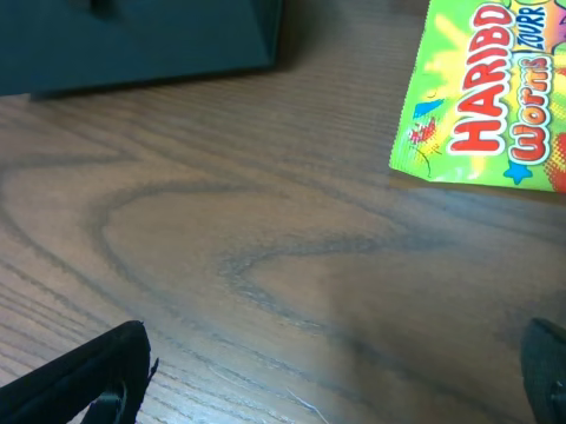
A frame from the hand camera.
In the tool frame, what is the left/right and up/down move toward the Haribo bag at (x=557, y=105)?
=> right 11.0 cm and up 4.1 cm
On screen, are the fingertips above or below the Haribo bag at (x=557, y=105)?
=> below
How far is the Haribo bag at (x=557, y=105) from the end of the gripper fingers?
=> 16.7 cm
